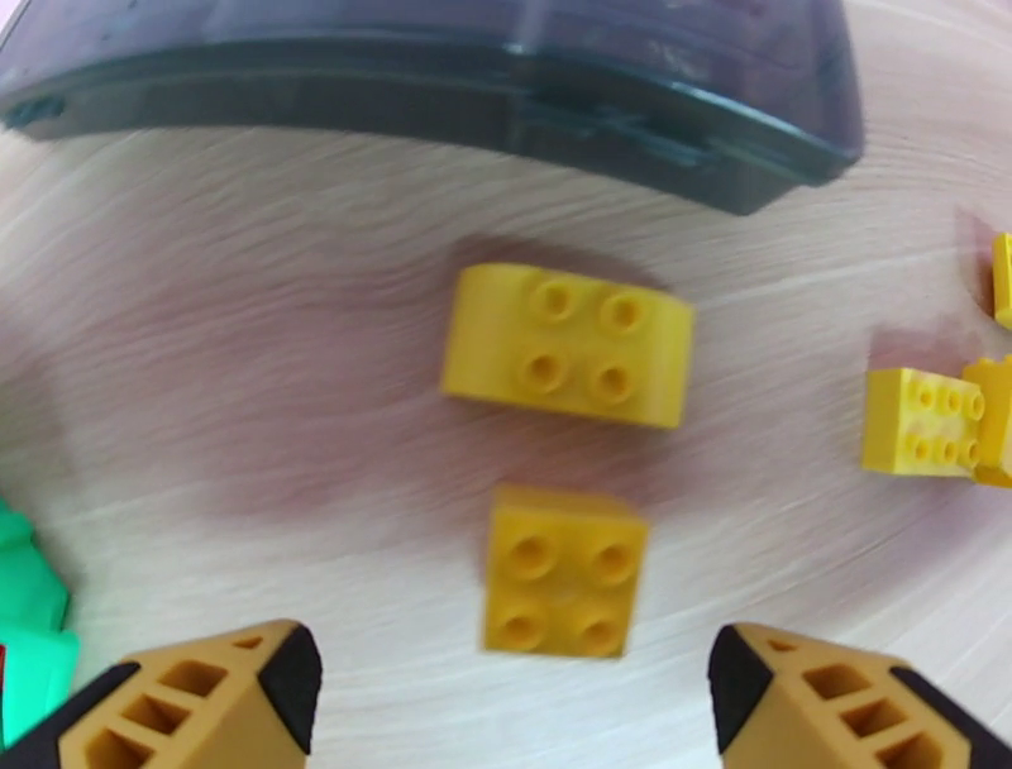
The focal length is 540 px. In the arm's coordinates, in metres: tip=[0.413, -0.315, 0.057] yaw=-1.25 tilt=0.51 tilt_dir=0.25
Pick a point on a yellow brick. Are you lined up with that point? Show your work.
Yellow brick: pixel (567, 343)
Spot straight below the gripper: (520, 634)
Error right in the picture ≈ 0.012 m
Error up in the picture ≈ 0.060 m
Picture right, in the arm's axes = (cos(yaw), sin(yaw)) = (cos(-1.25), sin(-1.25)) = (0.315, -0.949)
Picture up, in the arm's axes = (-sin(yaw), cos(yaw)) = (0.949, 0.315)
Move = error right × picture right + error up × picture up = 0.012 × (0.315, -0.949) + 0.060 × (0.949, 0.315) = (0.061, 0.008) m
Goal = tip + move = (0.413, -0.315) + (0.061, 0.008) = (0.474, -0.307) m
Length of the move = √(0.061² + 0.008²) = 0.062 m
Lined up (within 0.02 m)? 0.062 ≥ 0.02, so no
